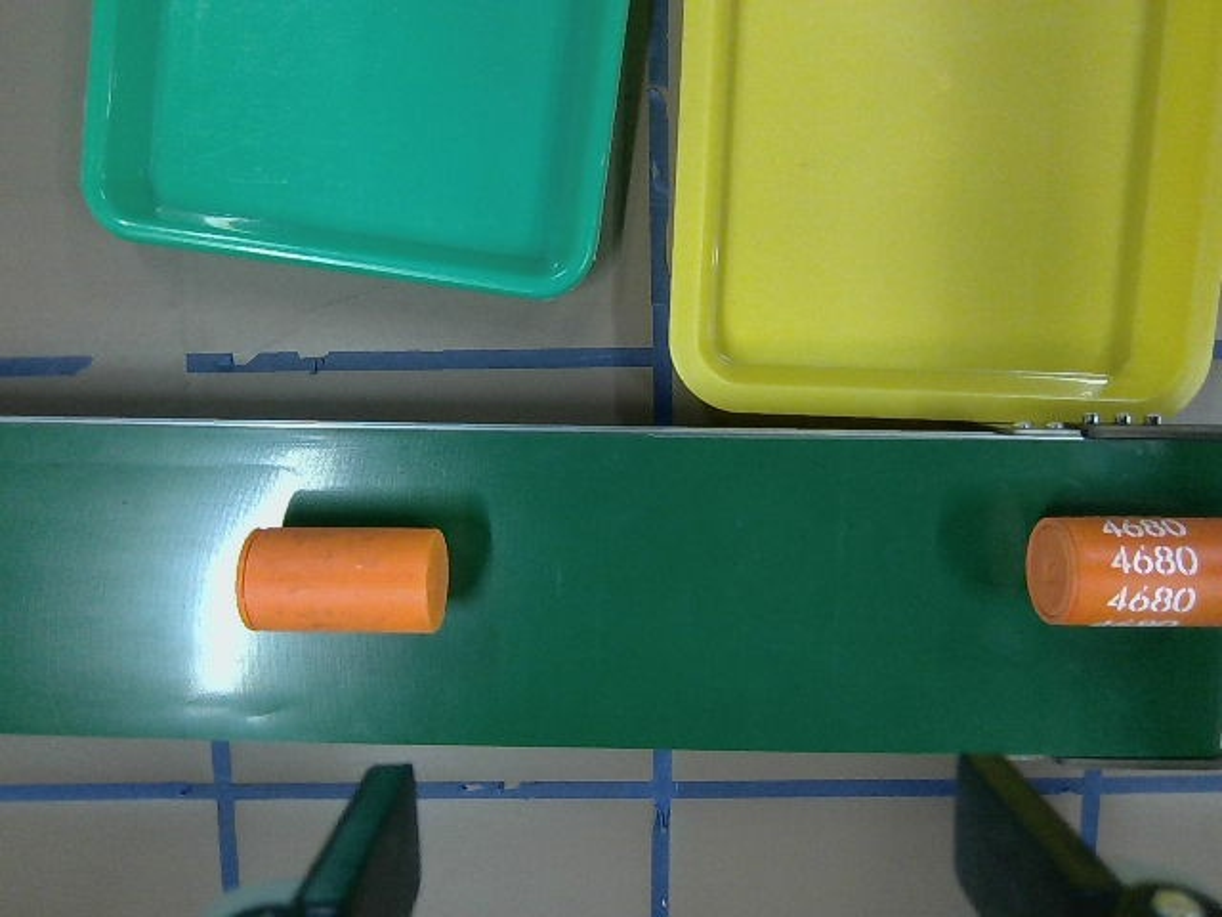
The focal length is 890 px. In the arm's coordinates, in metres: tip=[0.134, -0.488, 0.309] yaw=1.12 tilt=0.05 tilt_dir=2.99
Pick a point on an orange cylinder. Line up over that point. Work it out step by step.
Orange cylinder: pixel (375, 581)
Going straight down, the gripper lands at: (651, 552)
Error right in the picture: about -0.117 m
Error up in the picture: about -0.004 m
Picture right, in the arm's axes = (cos(yaw), sin(yaw)) = (cos(1.12), sin(1.12)) = (0.436, 0.900)
Picture up, in the arm's axes = (-sin(yaw), cos(yaw)) = (-0.900, 0.436)
Move = error right * picture right + error up * picture up = -0.117 * (0.436, 0.900) + (-0.004) * (-0.900, 0.436) = (-0.047, -0.107) m
Target = tip + move = (0.134, -0.488) + (-0.047, -0.107) = (0.087, -0.595) m
Distance to move = sqrt((-0.047)^2 + (-0.107)^2) = 0.117 m
Lined up before the move (within 0.02 m)? 0.117 >= 0.02, so no
